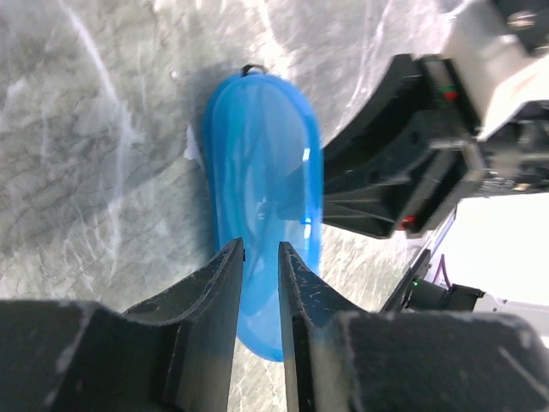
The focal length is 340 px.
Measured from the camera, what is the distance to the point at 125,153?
165 mm

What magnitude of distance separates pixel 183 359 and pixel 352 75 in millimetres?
295

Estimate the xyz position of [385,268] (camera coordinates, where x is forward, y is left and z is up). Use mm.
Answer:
(529, -177, -95)

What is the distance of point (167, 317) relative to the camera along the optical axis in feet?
0.227

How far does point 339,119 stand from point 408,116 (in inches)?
4.53

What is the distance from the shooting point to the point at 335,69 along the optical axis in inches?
11.03

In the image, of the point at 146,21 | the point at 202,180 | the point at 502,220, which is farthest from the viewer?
the point at 502,220

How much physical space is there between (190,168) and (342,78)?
6.68 inches

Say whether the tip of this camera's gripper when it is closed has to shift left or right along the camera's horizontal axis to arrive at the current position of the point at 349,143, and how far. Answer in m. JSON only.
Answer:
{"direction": "right", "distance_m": 0.053}

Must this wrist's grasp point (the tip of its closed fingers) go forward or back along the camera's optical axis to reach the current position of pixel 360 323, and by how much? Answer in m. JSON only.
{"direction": "back", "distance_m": 0.114}

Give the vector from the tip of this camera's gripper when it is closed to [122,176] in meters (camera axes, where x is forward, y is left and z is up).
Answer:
(0.018, 0.070, 0.034)

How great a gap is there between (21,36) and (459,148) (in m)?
0.186

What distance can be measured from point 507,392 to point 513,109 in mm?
170

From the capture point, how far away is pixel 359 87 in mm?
317

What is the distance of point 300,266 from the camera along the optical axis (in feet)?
0.362

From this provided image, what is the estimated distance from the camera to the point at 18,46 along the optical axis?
124 mm

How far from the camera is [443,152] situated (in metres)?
0.156

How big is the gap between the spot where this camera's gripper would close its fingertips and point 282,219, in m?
0.019

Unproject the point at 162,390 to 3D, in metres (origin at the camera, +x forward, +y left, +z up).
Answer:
(0.062, 0.021, -0.034)

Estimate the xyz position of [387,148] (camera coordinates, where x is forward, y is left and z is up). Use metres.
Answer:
(0.179, -0.061, 0.032)

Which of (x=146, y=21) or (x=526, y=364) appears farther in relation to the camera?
(x=146, y=21)

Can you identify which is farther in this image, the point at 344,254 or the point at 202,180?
the point at 344,254

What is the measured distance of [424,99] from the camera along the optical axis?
0.583ft

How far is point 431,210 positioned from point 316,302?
0.146m

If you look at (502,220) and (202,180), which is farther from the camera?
(502,220)

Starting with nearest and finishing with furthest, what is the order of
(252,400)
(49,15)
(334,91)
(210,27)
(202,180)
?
(49,15) < (210,27) < (202,180) < (334,91) < (252,400)

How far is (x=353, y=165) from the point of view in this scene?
0.714 feet
